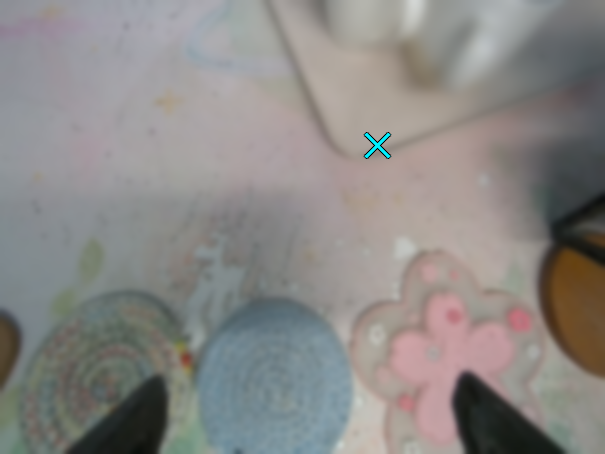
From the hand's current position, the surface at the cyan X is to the right.
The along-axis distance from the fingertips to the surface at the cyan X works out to 8 inches.
